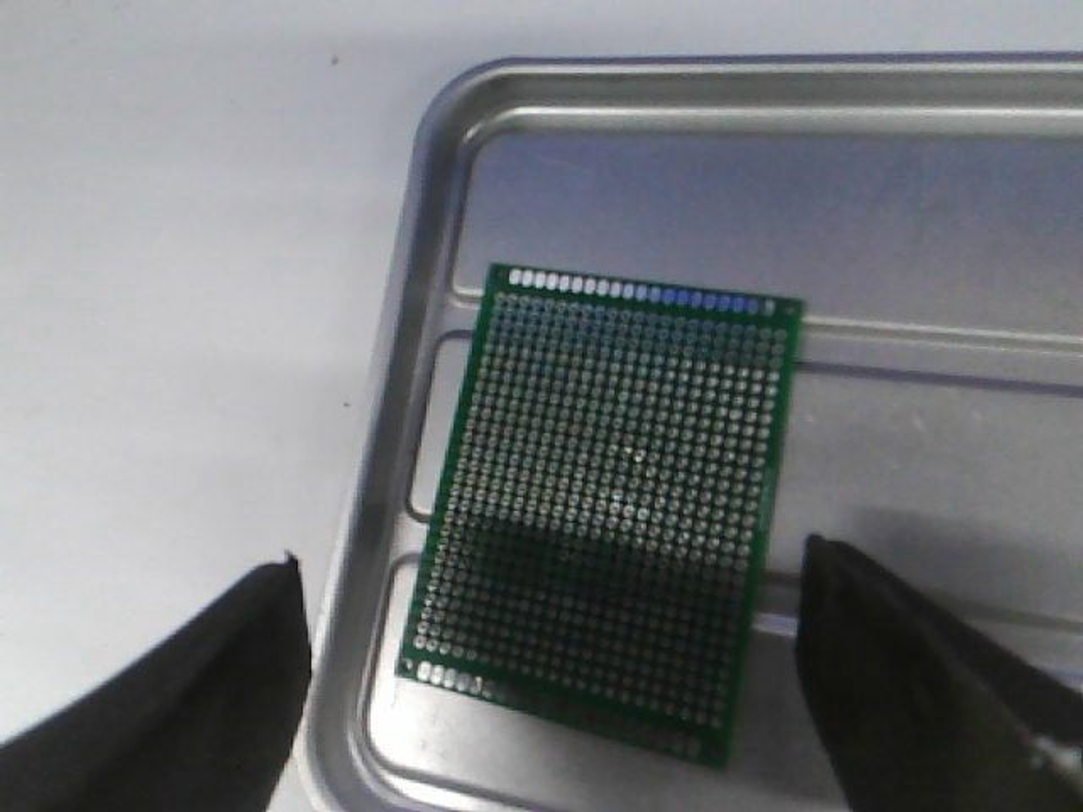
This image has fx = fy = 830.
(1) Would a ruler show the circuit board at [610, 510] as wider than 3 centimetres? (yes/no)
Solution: Yes
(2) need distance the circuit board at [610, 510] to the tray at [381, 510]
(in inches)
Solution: 1.8 inches
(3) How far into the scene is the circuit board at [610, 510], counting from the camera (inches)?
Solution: 5.9 inches
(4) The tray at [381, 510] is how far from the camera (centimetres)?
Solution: 16.1 centimetres
